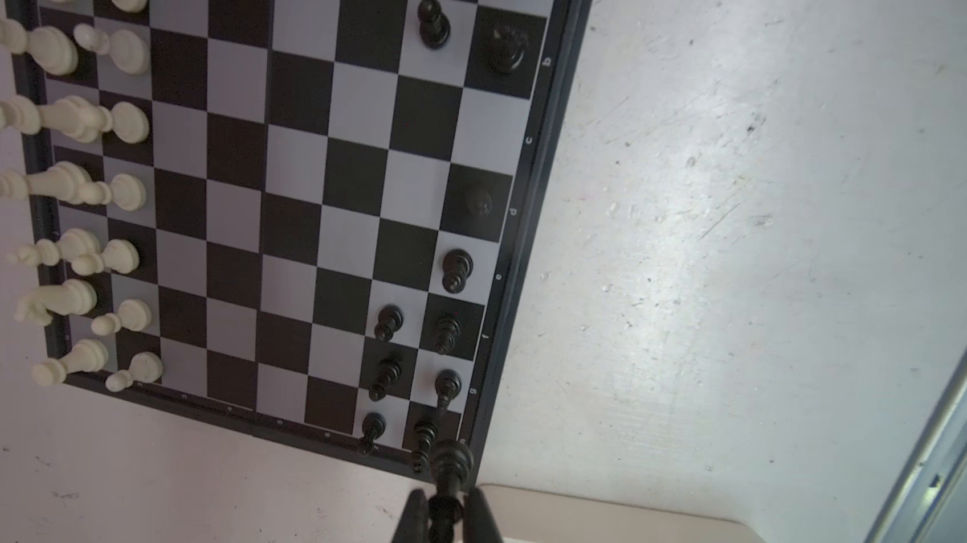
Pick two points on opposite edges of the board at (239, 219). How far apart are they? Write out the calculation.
Real span ~ 25.1 cm
Edge pixels: (33, 219), (537, 219)
Span in pixels = 537 - 33 = 504 px
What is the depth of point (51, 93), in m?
0.179
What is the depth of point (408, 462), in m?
0.204
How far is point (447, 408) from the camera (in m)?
0.194
